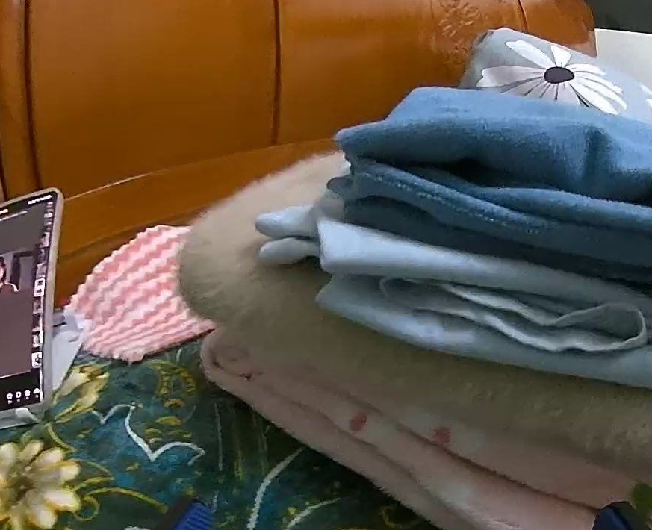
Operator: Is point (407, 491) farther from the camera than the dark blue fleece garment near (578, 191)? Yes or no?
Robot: Yes.
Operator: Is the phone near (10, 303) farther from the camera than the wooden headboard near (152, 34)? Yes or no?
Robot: No.
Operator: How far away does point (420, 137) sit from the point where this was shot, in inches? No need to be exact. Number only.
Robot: 5
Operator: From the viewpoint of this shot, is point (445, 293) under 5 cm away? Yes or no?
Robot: No.
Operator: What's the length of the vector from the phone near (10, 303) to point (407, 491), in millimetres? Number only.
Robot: 261
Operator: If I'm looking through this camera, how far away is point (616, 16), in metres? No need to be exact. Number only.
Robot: 1.33
